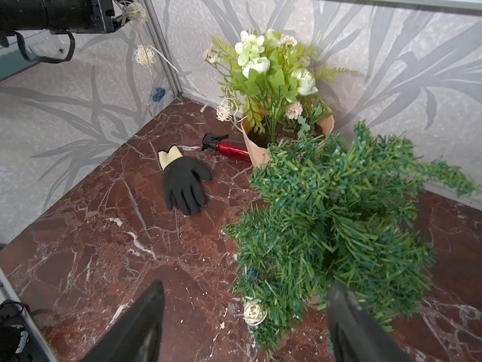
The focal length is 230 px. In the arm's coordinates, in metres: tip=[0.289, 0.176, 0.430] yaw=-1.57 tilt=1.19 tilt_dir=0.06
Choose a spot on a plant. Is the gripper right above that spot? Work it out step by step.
Plant: pixel (263, 69)
Spot straight below the gripper: (274, 358)
Error right in the image ~ 0.017 m (as if seen from straight overhead; perspective puts the point's pixel left of the landing spot)
Error up in the image ~ 0.360 m
Image right, in the arm's axes = (cos(yaw), sin(yaw)) = (cos(-1.57), sin(-1.57)) = (0.001, -1.000)
Image up, in the arm's axes = (-sin(yaw), cos(yaw)) = (1.000, 0.001)
Move = error right * image right + error up * image up = 0.017 * (0.001, -1.000) + 0.360 * (1.000, 0.001) = (0.360, -0.017) m
Goal = tip + move = (0.289, 0.176) + (0.360, -0.017) = (0.649, 0.159) m
Distance to move = sqrt(0.360**2 + (-0.017)**2) = 0.360 m
Lined up (within 0.02 m)? 0.360 >= 0.02, so no
